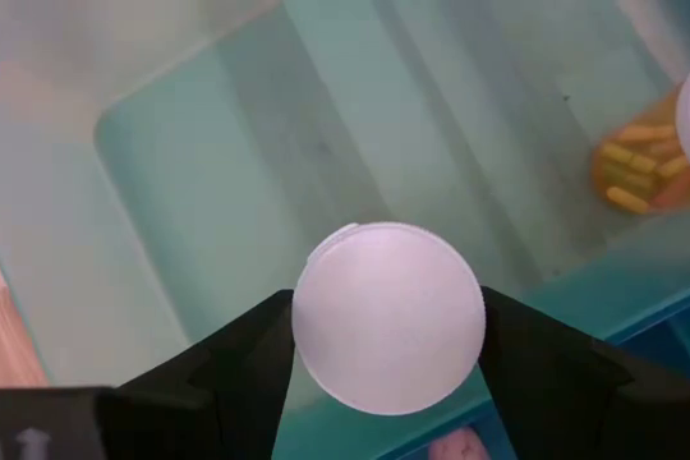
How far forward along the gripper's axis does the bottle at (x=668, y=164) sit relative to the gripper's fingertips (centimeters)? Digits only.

2.3

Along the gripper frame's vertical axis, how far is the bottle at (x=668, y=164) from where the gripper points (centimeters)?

up 3.4

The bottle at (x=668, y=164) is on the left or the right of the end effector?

right

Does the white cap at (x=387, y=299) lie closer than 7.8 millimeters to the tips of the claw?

No

